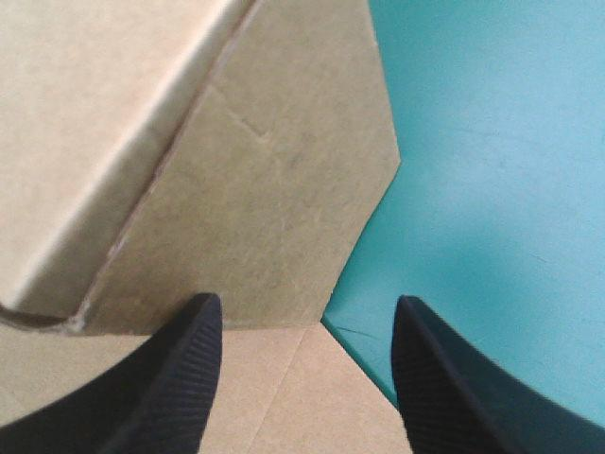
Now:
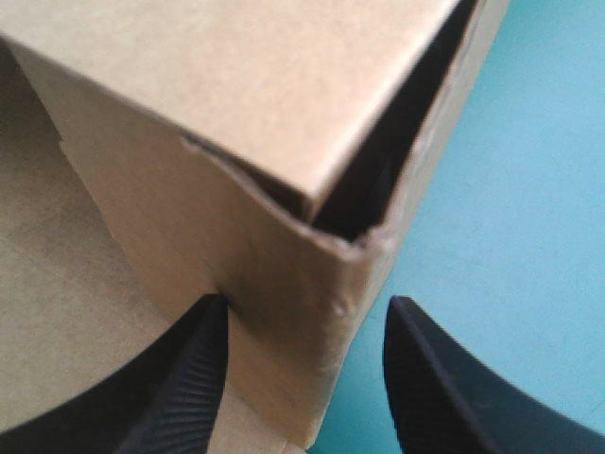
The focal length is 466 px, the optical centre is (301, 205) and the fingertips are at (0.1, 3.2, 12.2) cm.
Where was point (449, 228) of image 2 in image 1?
[476, 97]
